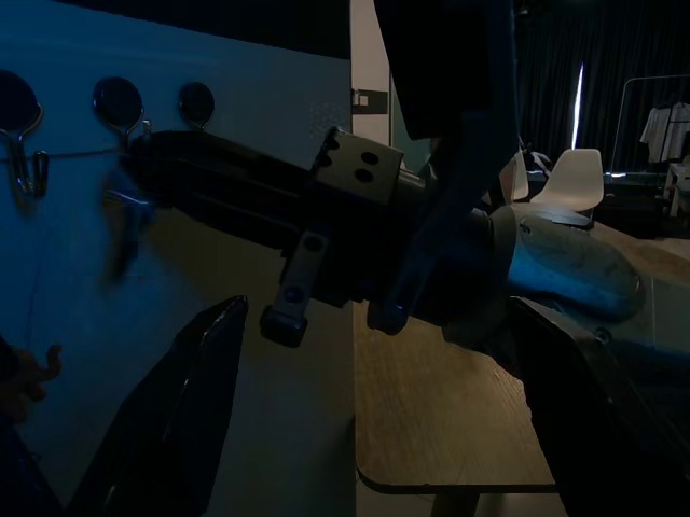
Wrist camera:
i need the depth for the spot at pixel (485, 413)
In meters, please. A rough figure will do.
0.40m
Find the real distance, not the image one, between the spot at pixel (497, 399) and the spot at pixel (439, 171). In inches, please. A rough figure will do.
15in
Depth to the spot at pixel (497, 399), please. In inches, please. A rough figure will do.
17in
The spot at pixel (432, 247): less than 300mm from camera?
yes
